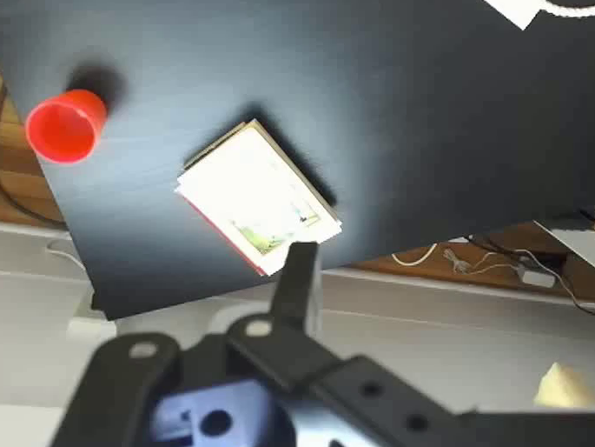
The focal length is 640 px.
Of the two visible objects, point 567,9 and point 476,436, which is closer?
point 476,436

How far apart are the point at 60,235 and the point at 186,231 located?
615 mm

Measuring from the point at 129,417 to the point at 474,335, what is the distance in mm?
1388

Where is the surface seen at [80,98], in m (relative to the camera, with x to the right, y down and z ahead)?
(-0.269, -0.157, 0.829)

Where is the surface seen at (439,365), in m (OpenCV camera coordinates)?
(0.290, 0.288, 1.280)

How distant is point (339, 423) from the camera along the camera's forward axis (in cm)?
8.7

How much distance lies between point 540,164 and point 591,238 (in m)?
0.39

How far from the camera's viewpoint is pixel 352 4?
2.703 ft

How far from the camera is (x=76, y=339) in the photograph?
1190mm

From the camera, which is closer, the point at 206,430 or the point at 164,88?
the point at 206,430

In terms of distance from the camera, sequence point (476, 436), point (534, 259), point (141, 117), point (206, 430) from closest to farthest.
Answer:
point (476, 436) → point (206, 430) → point (141, 117) → point (534, 259)

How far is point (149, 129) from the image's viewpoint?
0.89 m

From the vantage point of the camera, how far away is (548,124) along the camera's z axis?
0.90 meters

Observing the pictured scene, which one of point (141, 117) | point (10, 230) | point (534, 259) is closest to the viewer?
point (141, 117)

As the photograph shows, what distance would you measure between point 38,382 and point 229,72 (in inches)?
23.88

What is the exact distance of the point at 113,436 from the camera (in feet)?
0.30

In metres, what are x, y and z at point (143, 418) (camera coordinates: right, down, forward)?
(-0.022, 0.028, 0.096)

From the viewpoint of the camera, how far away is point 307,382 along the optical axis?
9.5 centimetres

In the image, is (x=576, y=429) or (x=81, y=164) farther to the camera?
(x=81, y=164)

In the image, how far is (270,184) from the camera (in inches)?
34.30

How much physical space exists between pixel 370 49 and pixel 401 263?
0.77 m

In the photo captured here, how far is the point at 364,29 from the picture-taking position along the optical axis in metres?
0.84

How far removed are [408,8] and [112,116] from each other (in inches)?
16.54
